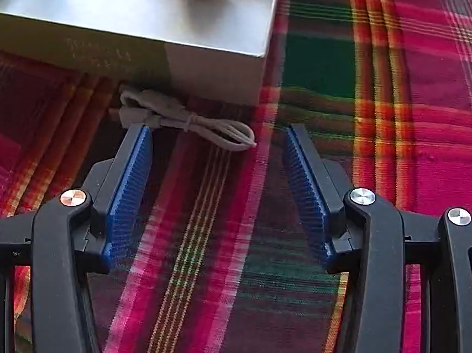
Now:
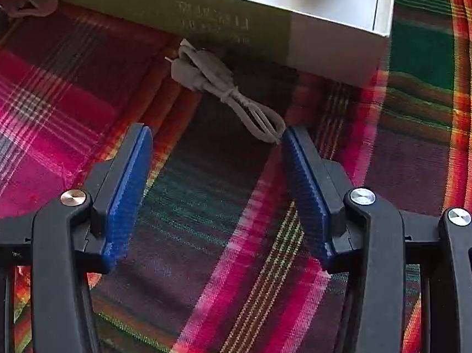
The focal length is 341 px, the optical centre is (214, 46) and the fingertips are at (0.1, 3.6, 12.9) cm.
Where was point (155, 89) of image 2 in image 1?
[55, 125]
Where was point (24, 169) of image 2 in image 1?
out of view
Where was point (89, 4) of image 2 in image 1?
out of view
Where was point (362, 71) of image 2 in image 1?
[249, 91]
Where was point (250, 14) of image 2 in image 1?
[129, 47]
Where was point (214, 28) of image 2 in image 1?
[102, 62]
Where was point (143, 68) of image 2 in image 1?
[44, 106]
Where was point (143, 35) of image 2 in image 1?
[44, 73]
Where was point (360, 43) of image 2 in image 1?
[239, 65]
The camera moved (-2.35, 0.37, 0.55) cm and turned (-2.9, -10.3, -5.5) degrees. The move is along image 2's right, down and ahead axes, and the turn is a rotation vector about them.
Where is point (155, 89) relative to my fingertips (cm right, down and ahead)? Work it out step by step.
Match in image 1: (55, 125)
Lens distortion: too large to triangulate
Depth by eye ≈ 15.3 cm
Right of the camera = (x - centre x) × depth / focal length = (155 - 214) × 15.3 / 341 = -2.6 cm
Down from the camera = (y - centre y) × depth / focal length = (89 - 46) × 15.3 / 341 = 1.9 cm
Offset = (right, down, depth) - fingertips = (-2.6, 1.9, 15.3) - (0.1, 3.6, 12.9) = (-2.7, -1.7, 2.4) cm
Would closing now pinch that exact spot? no
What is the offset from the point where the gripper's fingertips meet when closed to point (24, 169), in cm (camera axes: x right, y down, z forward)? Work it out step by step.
Match in image 1: out of view, so can't triangulate
Depth by eye ≈ 13.1 cm
Right of the camera ≈ -8.7 cm
Down from the camera ≈ 5.6 cm
Offset = (right, down, depth) - fingertips = (-8.7, 5.6, 13.1) - (0.1, 3.6, 12.9) = (-8.8, 2.0, 0.2) cm
Would closing now pinch that exact spot? no
